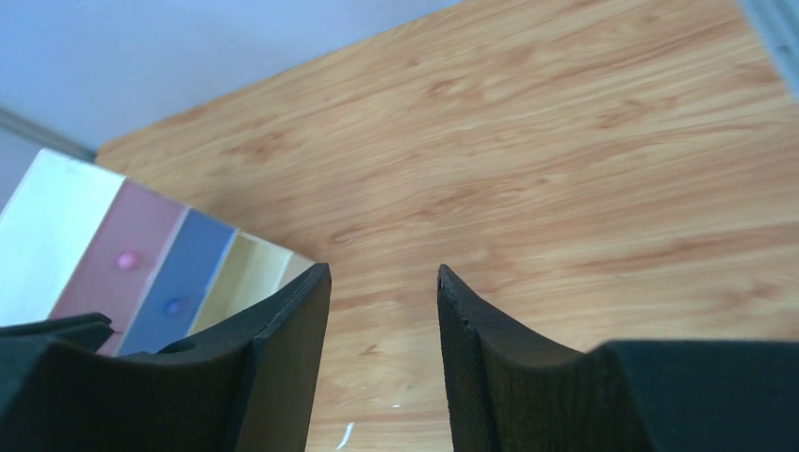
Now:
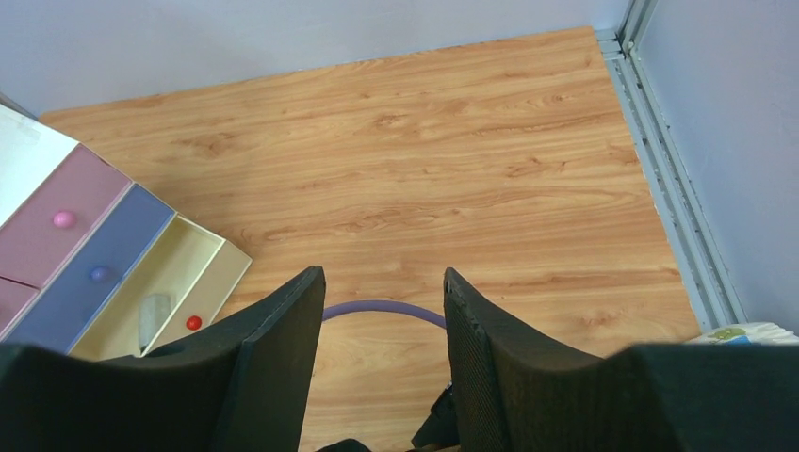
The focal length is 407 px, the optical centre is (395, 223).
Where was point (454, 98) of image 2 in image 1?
[518, 45]
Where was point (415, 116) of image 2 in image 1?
[475, 75]
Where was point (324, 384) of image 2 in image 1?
[423, 396]
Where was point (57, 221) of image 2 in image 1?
[122, 264]
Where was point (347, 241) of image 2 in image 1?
[421, 233]
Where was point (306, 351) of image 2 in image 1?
on the gripper
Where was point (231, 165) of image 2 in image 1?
[283, 167]
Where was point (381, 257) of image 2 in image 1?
[463, 246]
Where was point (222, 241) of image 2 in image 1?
[289, 252]
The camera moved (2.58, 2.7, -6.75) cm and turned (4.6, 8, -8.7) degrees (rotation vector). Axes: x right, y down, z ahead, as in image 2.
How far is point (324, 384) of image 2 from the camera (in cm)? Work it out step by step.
Match in image 1: (423, 396)
Lens distortion: small
With the camera's turn undone = (423, 396) rotated by (-4.6, -8, 8.7) degrees = (336, 435)
Disparity in y = 435 - 384 = 51 px
Pixels from centre = 435 - 223 = 212 px
Depth = (focal length × move down - pixels from centre × move ahead) / disparity = (407 × 2.7 - 212 × (-6.75)) / 51 = (1098.9 - (-1431)) / 51 = 2529.9 / 51 = 49.6 cm
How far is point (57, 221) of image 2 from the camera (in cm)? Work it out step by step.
Match in image 1: (122, 264)
Lens distortion: small
With the camera's turn undone = (122, 264) rotated by (-4.6, -8, 8.7) degrees = (22, 252)
Disparity in x = 22 - 57 = -35 px
Pixels from centre = 22 - 395 = -373 px
Depth = (focal length × move right - pixels from centre × move ahead) / disparity = (407 × 2.58 - (-373) × (-6.75)) / (-35) = (1050.06 - 2517.75) / (-35) = -1467.69 / (-35) = 41.9 cm
